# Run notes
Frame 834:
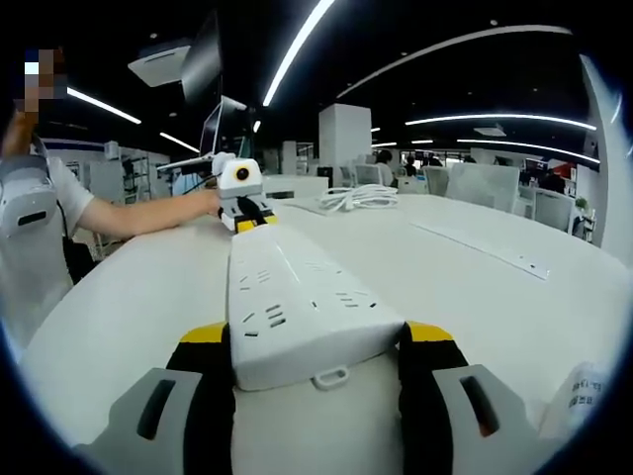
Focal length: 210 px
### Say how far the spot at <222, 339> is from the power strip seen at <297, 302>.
Just about 4.7 cm.

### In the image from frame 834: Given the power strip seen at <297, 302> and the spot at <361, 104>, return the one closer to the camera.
I'd say the power strip seen at <297, 302>.

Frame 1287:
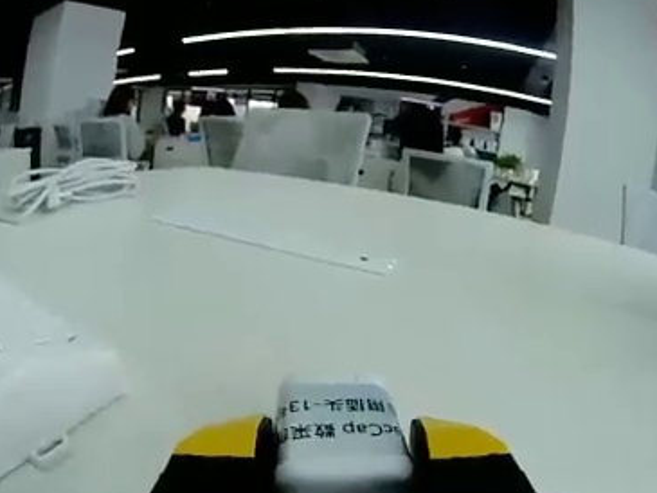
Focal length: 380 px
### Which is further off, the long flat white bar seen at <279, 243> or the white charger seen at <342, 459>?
The long flat white bar is the farther one.

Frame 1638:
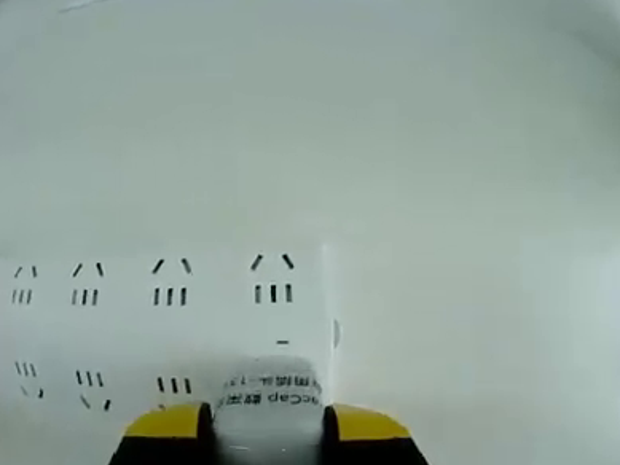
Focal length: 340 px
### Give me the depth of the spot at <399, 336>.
Roughly 17.3 cm.

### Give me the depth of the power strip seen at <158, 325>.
It's roughly 13.9 cm from the lens.

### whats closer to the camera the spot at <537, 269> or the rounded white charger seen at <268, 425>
The rounded white charger seen at <268, 425>, it seems.

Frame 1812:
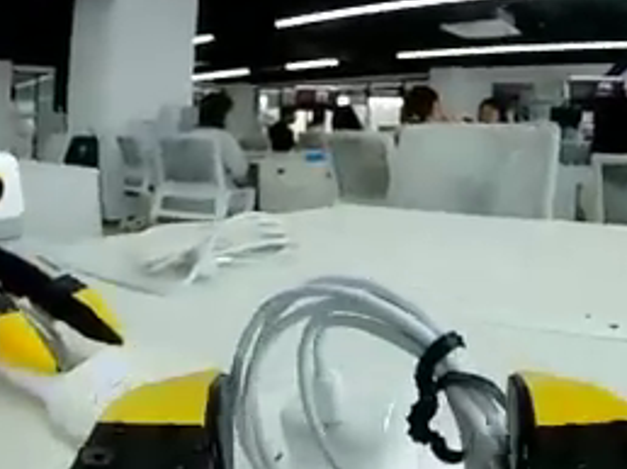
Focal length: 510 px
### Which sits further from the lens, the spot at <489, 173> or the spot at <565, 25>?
I think the spot at <565, 25>.

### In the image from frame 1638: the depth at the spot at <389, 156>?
Estimated at 19.3 cm.

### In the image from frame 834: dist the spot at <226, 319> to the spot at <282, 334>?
7.5 cm or so.

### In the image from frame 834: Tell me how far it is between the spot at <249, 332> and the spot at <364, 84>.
It's about 471.9 cm.

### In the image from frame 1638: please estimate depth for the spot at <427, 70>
21.0 cm.

